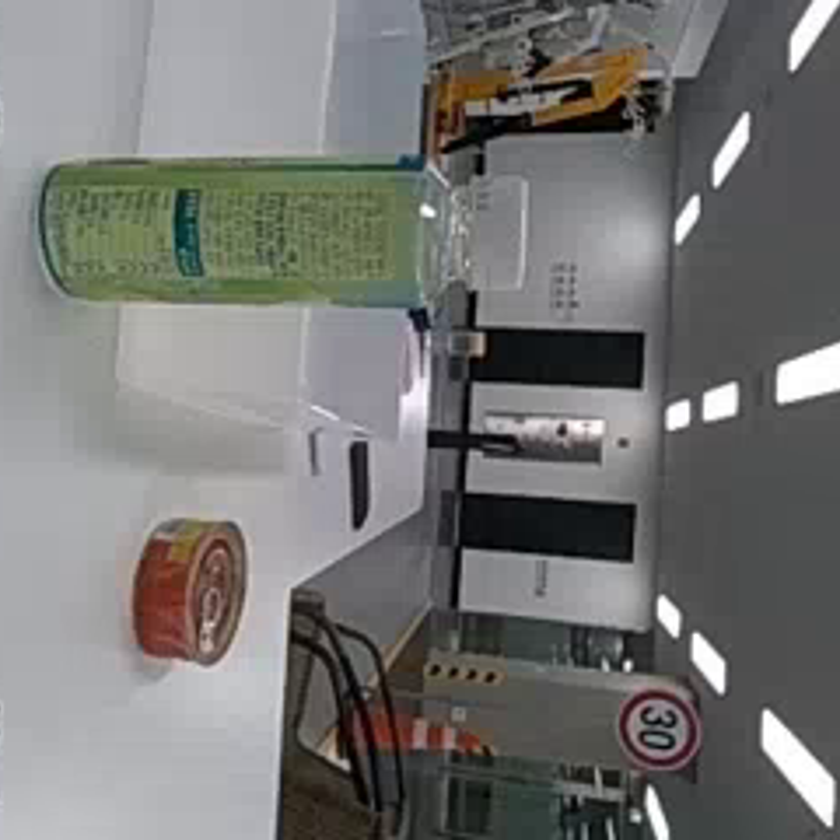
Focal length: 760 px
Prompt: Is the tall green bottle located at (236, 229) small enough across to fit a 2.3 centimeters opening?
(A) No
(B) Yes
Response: A

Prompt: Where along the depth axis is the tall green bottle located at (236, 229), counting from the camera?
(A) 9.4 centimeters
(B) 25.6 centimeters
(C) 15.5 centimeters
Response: B

